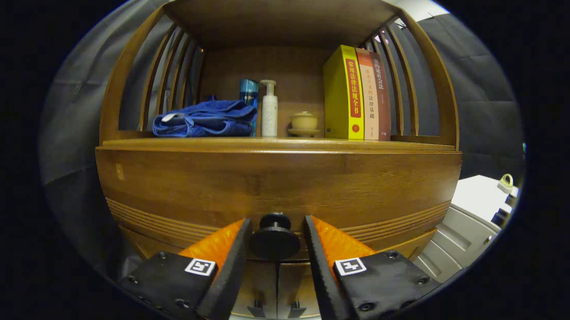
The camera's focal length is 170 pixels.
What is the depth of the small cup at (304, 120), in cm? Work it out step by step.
Physical span ≈ 6.9 cm
Edges: (291, 120), (317, 120)
Span in the image = 317 − 291 = 26 px
Distance from the camera = focal length × physical span / span in the image = 170 × 6.9 / 26 = 45.1 cm
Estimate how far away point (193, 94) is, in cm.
45.0
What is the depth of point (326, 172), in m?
0.147
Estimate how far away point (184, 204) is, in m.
0.144
